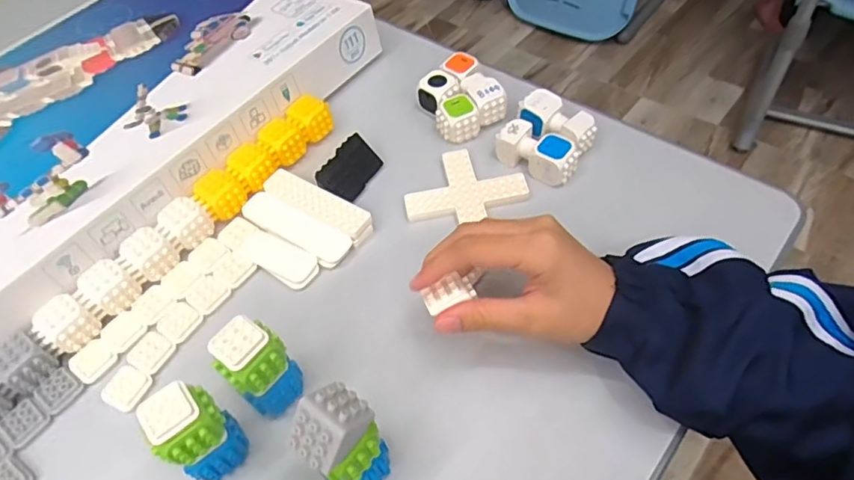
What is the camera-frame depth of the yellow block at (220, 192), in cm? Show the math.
Opposite edges: (203, 174), (239, 213)
Physical size across the line of sight ≈ 4.5 cm
Size in pixels = √((239 − 203)² + (213 − 174)²) = 53 px
Focal length ≈ 560 px
Distance = focal length × physical size / size in pixels = 560 × 4.5 / 53 = 47.5 cm
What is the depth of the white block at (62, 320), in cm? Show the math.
Opposite edges: (42, 305), (85, 345)
Physical size across the line of sight ≈ 4.3 cm
Size in pixels = √((85 − 42)² + (345 − 305)²) = 59 px
Distance = focal length × physical size / size in pixels = 560 × 4.3 / 59 = 40.8 cm
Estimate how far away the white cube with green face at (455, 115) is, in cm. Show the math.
Opposite edges: (458, 93), (458, 143)
Physical size across the line of sight ≈ 4.5 cm
Size in pixels = 143 − 93 = 50 px
Distance = focal length × physical size / size in pixels = 560 × 4.5 / 50 = 50.4 cm
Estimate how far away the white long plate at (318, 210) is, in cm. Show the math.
Opposite edges: (272, 174), (371, 233)
Physical size across the line of sight ≈ 9.7 cm
Size in pixels = √((371 − 272)² + (233 − 174)²) = 115 px
Distance = focal length × physical size / size in pixels = 560 × 9.7 / 115 = 47.2 cm
